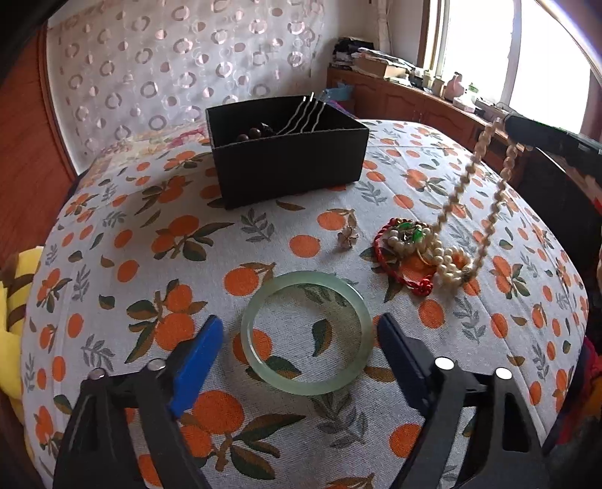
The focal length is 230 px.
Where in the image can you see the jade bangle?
[307,333]

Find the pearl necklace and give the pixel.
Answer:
(459, 189)

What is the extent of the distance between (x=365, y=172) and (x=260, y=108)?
0.465ft

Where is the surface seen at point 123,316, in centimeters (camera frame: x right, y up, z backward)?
(-11.8, -4.0, -11.8)

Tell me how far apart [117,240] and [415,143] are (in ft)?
1.330

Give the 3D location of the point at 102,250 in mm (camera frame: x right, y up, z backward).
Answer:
(-178, 5, -151)

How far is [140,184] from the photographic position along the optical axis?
212 millimetres

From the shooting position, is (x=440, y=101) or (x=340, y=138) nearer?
(x=340, y=138)

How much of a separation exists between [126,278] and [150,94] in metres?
2.011

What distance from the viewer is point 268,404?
9.7 centimetres

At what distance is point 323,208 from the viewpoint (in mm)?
186

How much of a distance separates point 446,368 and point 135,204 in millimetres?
272

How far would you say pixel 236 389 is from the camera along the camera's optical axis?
101mm

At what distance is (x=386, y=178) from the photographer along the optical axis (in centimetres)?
22.3

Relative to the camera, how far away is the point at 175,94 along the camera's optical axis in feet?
4.394

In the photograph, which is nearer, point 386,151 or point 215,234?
point 215,234

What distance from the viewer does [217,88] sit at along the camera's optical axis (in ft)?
4.842

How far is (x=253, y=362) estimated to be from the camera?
107 mm

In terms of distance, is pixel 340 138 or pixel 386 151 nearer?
pixel 340 138
